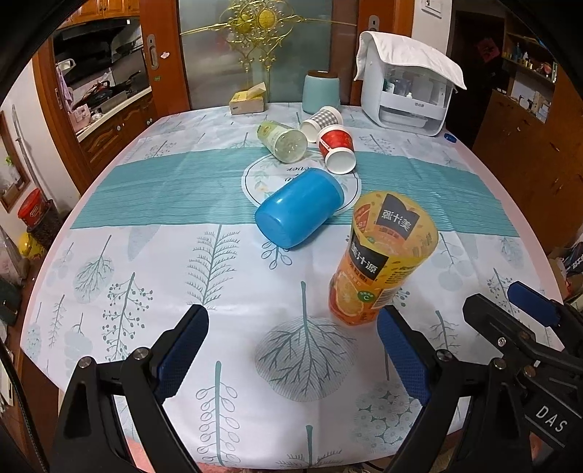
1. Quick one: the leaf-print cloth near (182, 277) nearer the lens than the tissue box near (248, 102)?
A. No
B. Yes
B
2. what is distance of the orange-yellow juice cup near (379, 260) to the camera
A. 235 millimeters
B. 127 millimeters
B
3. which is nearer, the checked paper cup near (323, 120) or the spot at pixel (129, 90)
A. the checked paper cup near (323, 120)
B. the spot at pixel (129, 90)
A
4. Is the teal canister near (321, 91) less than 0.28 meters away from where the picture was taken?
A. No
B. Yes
A
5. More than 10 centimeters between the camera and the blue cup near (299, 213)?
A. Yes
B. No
A
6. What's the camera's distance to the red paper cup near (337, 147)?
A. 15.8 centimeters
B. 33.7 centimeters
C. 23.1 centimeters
B
